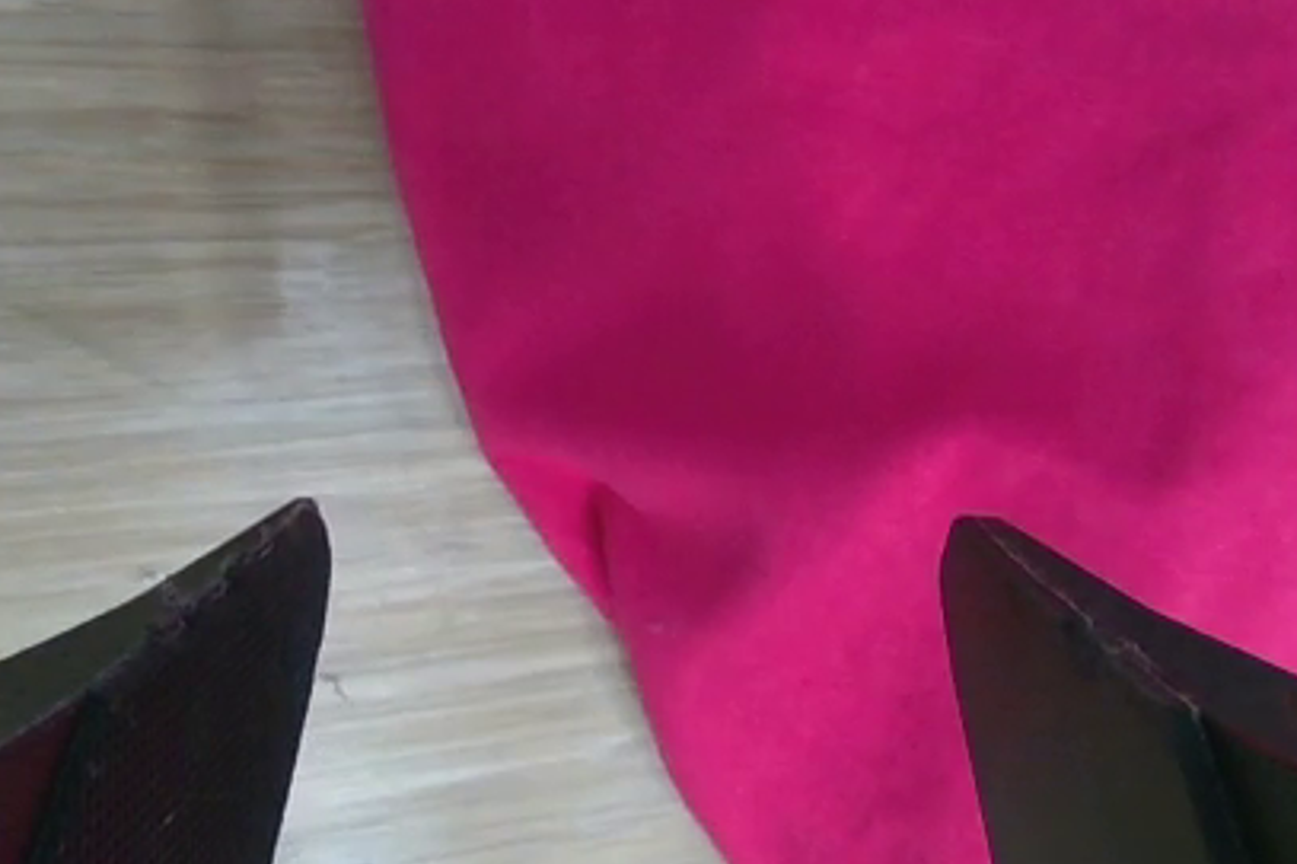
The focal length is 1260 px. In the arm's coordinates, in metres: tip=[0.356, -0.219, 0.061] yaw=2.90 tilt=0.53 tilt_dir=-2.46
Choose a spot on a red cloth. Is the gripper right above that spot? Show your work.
Red cloth: pixel (941, 100)
Going straight down, the gripper lands at: (565, 416)
Offset right in the picture ~ 0.055 m
Offset up in the picture ~ 0.041 m
Picture right, in the arm's axes = (cos(yaw), sin(yaw)) = (cos(2.90), sin(2.90)) = (-0.971, 0.239)
Picture up, in the arm's axes = (-sin(yaw), cos(yaw)) = (-0.239, -0.971)
Move = offset right * picture right + offset up * picture up = 0.055 * (-0.971, 0.239) + 0.041 * (-0.239, -0.971) = (-0.063, -0.027) m
New position = tip + move = (0.356, -0.219) + (-0.063, -0.027) = (0.293, -0.246) m
Length of the move = sqrt((-0.063)**2 + (-0.027)**2) = 0.069 m
Lined up (within 0.02 m)? 0.069 >= 0.02, so no
